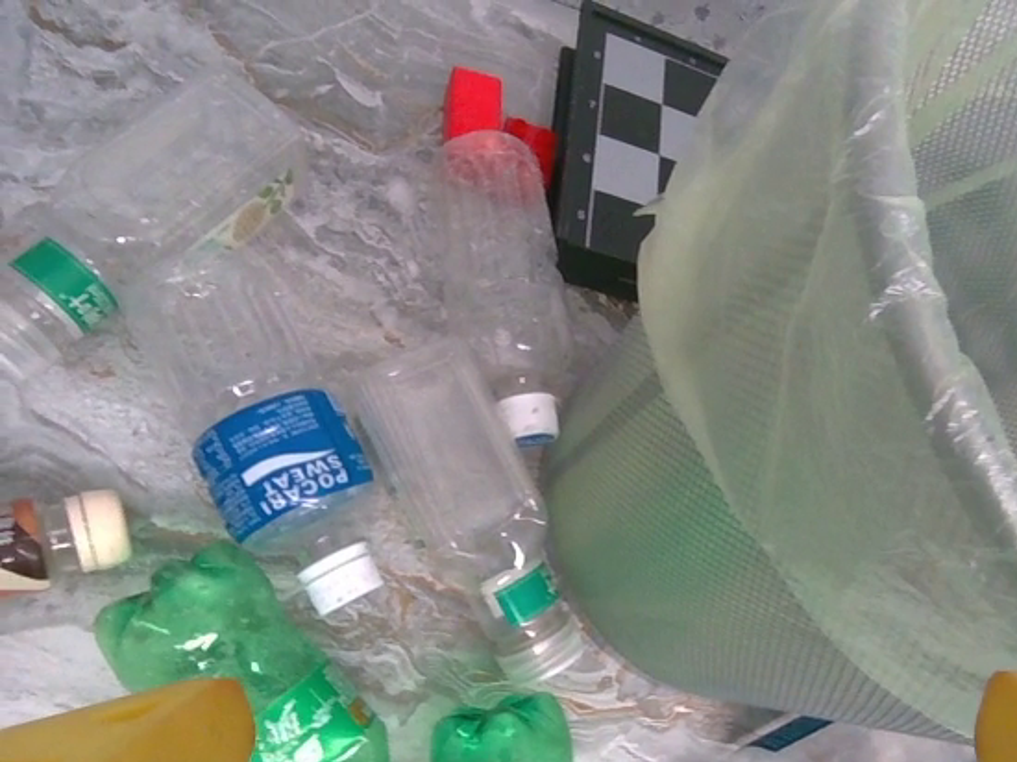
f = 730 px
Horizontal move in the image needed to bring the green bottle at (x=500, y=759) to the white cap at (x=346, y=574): left.
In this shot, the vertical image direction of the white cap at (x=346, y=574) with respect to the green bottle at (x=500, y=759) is up.
